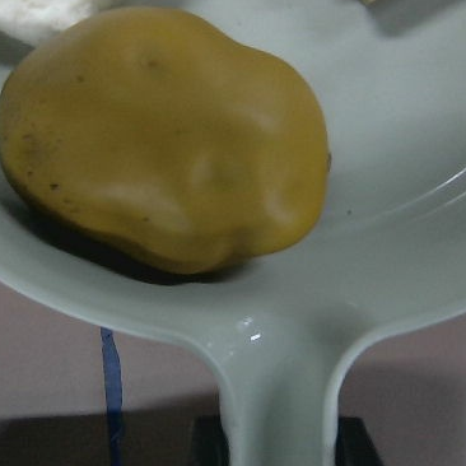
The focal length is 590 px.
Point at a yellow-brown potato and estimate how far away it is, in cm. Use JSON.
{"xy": [166, 138], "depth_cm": 14.2}
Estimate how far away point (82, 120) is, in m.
0.143
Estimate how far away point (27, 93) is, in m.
0.149
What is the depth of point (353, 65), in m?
0.197
